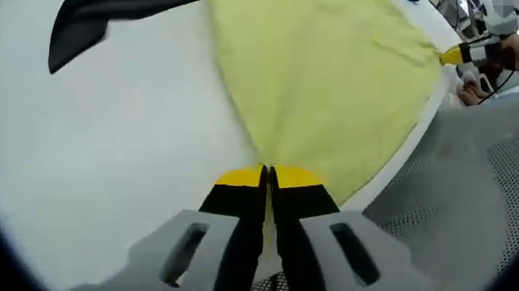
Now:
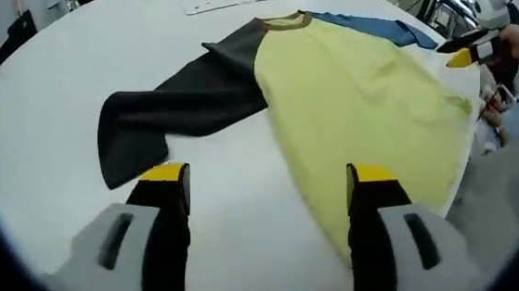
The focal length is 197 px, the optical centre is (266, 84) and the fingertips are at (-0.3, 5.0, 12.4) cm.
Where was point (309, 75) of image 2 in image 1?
out of view
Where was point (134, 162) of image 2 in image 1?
[75, 45]
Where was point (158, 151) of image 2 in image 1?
[98, 33]
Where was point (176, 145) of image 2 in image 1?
[114, 27]
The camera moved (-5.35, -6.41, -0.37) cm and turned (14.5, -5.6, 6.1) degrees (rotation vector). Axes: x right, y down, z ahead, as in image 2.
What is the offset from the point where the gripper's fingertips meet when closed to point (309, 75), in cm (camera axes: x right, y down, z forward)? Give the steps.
Match in image 1: out of view, so can't triangulate
Depth by eye: about 26.4 cm
Right of the camera: about 5.9 cm
Down from the camera: about -1.3 cm
Offset = (right, down, depth) - fingertips = (5.9, -1.3, 26.4) - (-0.3, 5.0, 12.4) = (6.2, -6.3, 14.0) cm
Would closing now pinch that exact spot? no
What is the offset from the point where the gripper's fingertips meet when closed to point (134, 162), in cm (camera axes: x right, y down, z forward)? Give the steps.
Match in image 1: (75, 45)
Lens distortion: too large to triangulate
Depth by eye: about 15.7 cm
Right of the camera: about -13.6 cm
Down from the camera: about 8.0 cm
Offset = (right, down, depth) - fingertips = (-13.6, 8.0, 15.7) - (-0.3, 5.0, 12.4) = (-13.3, 3.0, 3.3) cm
Would closing now pinch that exact spot? no
